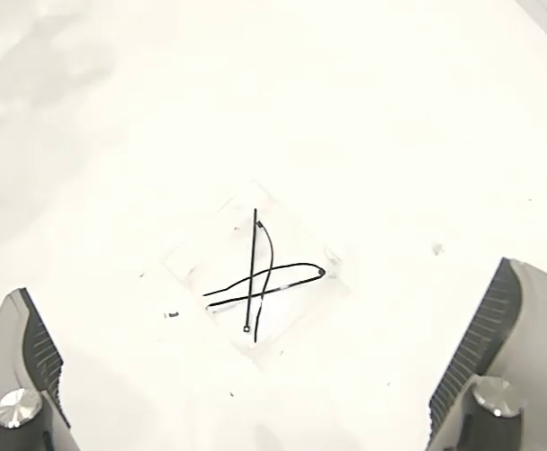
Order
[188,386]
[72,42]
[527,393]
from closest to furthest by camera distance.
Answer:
1. [527,393]
2. [188,386]
3. [72,42]

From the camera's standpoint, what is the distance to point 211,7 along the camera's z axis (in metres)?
0.446

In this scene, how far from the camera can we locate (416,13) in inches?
16.00

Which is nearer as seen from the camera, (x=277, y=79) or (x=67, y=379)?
(x=67, y=379)

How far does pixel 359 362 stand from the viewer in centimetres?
29.9

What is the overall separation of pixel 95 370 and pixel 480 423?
307mm

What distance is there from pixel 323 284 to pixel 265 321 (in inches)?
2.01

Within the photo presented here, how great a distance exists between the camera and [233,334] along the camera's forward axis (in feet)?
1.038

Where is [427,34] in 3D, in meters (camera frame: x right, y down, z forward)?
(0.137, -0.167, 0.396)

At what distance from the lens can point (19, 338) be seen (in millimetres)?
93

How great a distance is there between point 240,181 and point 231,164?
19 millimetres

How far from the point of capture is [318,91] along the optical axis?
390mm

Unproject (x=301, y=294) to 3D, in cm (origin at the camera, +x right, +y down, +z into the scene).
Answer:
(2.5, 5.1, 32.2)

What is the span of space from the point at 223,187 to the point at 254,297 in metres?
0.099

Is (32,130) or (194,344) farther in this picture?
(32,130)

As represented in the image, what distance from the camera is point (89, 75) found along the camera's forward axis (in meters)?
0.431

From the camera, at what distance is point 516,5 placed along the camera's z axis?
1.283 feet

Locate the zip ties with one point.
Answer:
[260,277]
